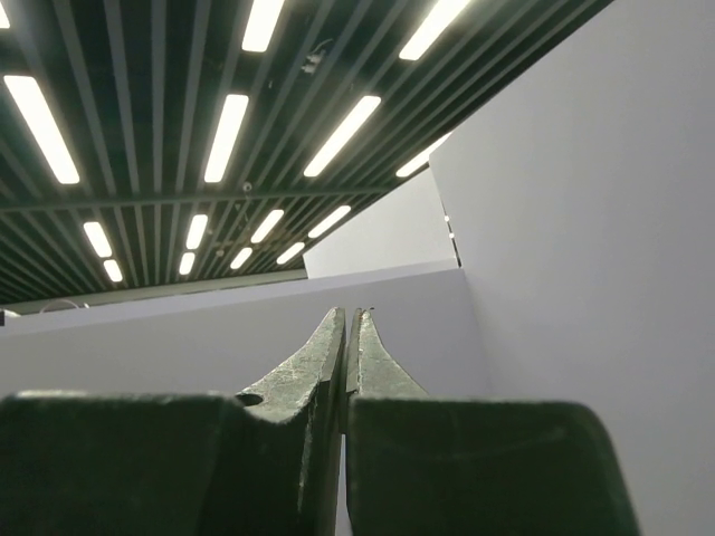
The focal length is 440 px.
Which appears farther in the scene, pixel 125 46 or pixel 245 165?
pixel 245 165

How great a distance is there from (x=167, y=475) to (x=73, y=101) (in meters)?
2.944

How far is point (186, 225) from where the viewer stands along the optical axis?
434.8 cm

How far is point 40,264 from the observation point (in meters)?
4.253

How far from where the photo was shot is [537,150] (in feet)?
2.940

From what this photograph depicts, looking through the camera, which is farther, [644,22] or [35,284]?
[35,284]

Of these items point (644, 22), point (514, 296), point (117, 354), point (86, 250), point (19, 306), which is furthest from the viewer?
point (19, 306)

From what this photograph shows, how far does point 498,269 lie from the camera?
1037 mm

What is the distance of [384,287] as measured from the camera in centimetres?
107.2

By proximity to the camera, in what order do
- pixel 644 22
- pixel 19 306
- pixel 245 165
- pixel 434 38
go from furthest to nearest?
pixel 19 306, pixel 245 165, pixel 434 38, pixel 644 22

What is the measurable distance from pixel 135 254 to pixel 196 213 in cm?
100.8

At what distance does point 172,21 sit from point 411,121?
1.895 meters

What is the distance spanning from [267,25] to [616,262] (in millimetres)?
1819

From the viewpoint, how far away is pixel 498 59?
283.1 cm

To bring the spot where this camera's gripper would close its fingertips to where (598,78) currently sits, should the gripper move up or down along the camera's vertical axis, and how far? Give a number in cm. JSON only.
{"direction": "up", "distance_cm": 34.8}

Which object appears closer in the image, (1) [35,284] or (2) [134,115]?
(2) [134,115]

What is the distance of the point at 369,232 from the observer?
168.8cm

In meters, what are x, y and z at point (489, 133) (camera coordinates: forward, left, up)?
(1.020, -0.289, 0.311)

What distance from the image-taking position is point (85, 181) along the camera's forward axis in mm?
3220

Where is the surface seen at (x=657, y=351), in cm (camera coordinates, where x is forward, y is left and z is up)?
(71.8, -48.2, -14.0)

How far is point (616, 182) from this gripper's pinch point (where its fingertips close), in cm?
76.1

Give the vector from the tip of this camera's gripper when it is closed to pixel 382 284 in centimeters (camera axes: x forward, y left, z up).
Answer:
(92.3, -4.5, -2.4)

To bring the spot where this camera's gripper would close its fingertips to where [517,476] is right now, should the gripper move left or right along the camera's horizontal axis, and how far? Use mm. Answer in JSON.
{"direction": "right", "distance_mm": 16}

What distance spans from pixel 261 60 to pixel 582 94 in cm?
192.8

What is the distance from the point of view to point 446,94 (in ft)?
10.236

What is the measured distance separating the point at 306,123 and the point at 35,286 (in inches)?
144.66

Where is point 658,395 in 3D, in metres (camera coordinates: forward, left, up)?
(0.725, -0.489, -0.216)
